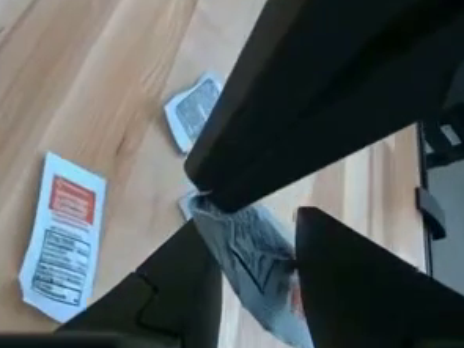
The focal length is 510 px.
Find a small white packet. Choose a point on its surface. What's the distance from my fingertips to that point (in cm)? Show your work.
Where the fingertips would meet: at (263, 234), depth ≈ 11.0 cm
Small white packet: at (60, 259), depth ≈ 19.4 cm
Forward = object depth − fingertip depth = 19.4 − 11.0 = 8.4 cm
Right of the fingertips ≈ -6.9 cm
Down from the fingertips ≈ 2.4 cm
Straight-line distance = √(forward² + right² + down²) = √(8.4² + (-6.9)² + 2.4²) = 11.1 cm
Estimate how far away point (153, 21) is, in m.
0.284
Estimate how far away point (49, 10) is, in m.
0.230
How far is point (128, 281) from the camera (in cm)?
7.2
